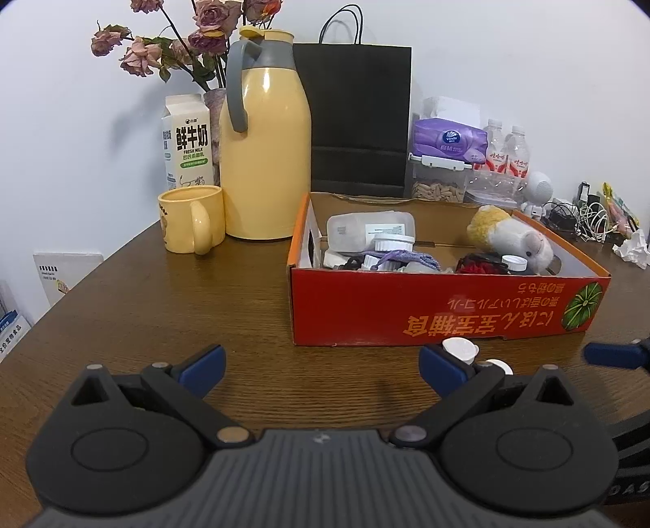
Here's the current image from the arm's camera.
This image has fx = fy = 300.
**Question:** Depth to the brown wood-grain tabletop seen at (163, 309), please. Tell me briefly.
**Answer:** 0.274 m, roughly.

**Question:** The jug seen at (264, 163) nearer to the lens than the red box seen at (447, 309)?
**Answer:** no

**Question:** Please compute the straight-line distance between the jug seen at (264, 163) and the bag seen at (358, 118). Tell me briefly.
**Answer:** roughly 0.210 m

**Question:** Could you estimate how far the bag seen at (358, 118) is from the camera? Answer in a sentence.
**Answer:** The bag seen at (358, 118) sits about 0.481 m away.

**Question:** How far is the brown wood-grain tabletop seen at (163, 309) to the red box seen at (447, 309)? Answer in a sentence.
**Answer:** They're about 0.262 m apart.

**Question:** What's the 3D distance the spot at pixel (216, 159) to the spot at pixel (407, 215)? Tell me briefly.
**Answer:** Somewhere around 0.357 m.

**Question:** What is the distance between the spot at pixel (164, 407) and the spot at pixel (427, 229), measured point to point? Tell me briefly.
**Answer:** Looks like 0.416 m.

